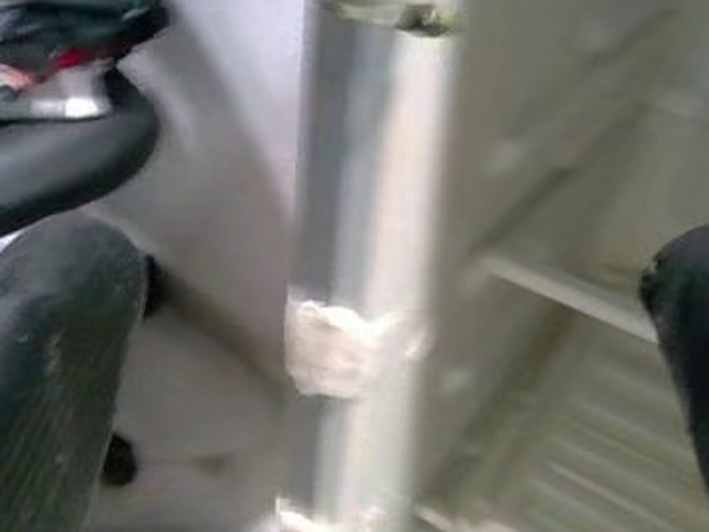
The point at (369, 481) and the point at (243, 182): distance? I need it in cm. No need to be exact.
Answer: 67 centimetres
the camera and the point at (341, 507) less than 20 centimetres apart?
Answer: no
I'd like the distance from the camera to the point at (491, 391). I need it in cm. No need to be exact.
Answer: 47 centimetres
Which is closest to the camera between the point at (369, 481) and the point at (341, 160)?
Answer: the point at (341, 160)
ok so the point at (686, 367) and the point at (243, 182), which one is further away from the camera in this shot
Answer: the point at (243, 182)
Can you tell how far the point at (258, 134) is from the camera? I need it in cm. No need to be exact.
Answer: 93 centimetres
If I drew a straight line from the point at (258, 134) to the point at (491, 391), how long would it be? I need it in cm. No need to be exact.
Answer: 54 centimetres
